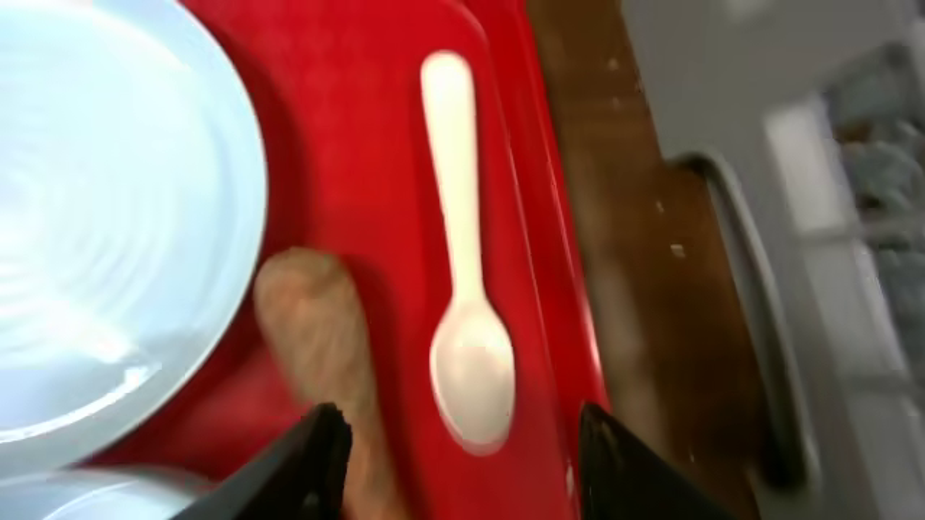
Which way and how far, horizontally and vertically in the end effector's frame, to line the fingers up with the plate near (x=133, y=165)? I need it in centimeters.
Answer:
12.0 centimeters left and 2.9 centimeters up
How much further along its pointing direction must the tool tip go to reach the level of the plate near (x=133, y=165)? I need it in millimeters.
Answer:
Approx. 97 millimeters
